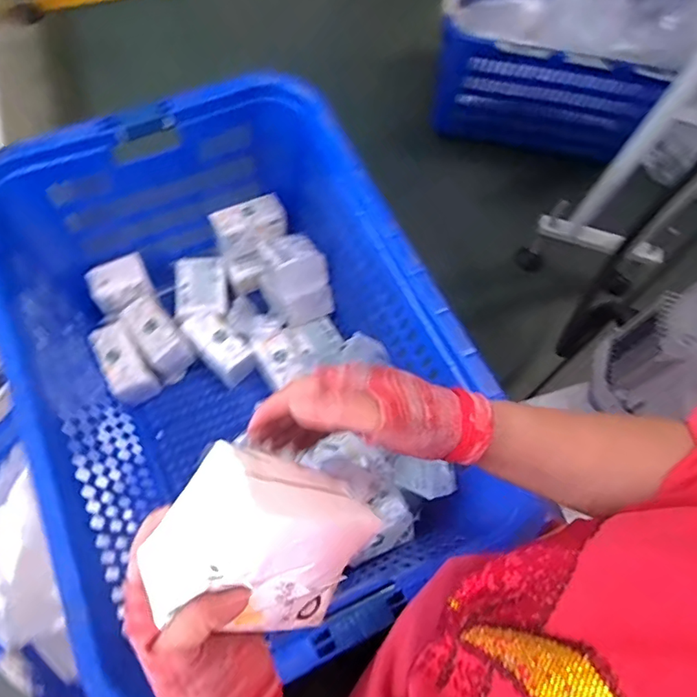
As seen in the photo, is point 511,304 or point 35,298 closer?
point 35,298

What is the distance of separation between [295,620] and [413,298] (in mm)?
426

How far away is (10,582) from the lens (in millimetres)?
804

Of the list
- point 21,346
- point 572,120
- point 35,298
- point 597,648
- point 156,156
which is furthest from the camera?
point 572,120

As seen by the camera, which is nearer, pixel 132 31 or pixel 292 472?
pixel 292 472

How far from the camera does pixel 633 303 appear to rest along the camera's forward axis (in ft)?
5.16

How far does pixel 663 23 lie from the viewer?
58.44 inches

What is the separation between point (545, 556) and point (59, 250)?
802 millimetres

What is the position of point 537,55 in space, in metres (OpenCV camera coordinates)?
(0.496, -0.777, 1.409)

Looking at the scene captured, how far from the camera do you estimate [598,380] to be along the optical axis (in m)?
0.68

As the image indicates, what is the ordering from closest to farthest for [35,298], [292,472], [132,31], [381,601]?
[292,472] → [381,601] → [35,298] → [132,31]

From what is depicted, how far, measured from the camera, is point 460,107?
65.73 inches

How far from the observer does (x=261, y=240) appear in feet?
3.01

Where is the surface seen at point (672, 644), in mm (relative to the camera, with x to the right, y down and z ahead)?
(128, 118, 209)

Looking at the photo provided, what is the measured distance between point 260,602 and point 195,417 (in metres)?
0.67

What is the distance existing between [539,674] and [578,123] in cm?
177.8

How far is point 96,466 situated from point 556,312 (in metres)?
1.47

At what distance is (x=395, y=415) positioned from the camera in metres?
0.29

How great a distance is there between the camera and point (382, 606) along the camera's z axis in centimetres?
49.4

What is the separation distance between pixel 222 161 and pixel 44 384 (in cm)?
45.7

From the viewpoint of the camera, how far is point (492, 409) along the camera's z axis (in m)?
0.32

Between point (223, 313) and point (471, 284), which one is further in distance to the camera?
point (471, 284)

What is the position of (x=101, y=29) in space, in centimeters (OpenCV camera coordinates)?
(-95.7, -122.8, 193.3)
